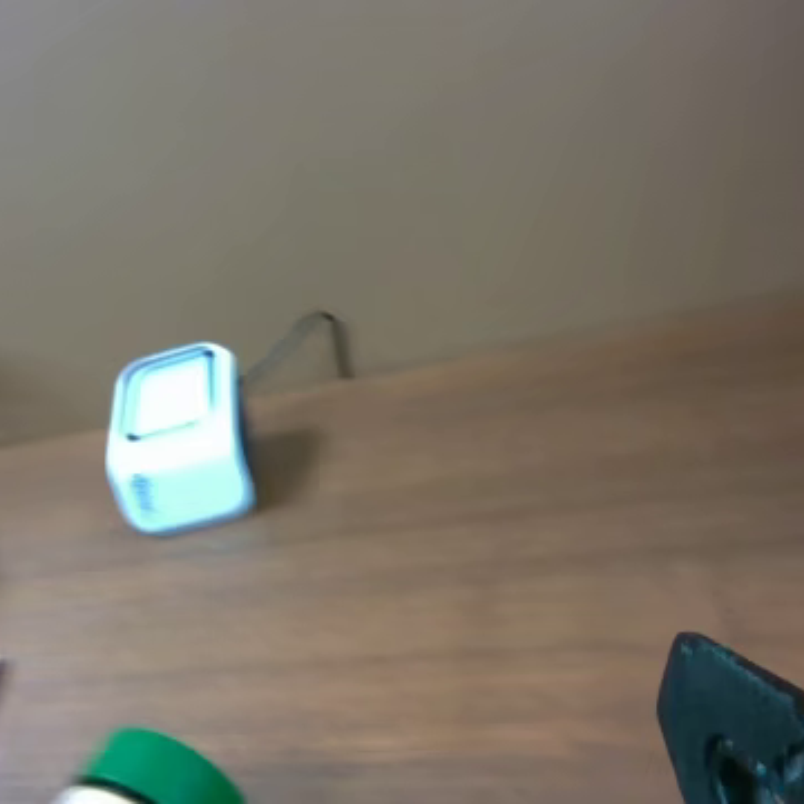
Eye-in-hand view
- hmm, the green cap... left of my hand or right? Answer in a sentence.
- With respect to the fingers, the green cap is located on the left.
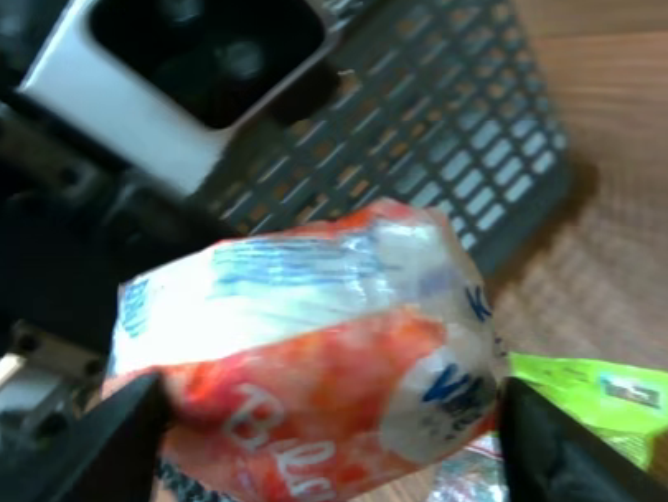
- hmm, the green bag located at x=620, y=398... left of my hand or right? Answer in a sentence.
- With respect to the fingers, the green bag is located on the right.
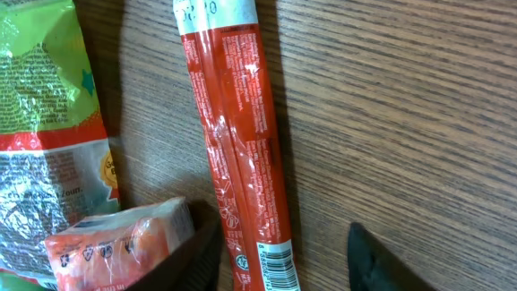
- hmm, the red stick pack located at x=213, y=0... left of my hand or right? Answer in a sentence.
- With respect to the fingers, the red stick pack is located on the left.
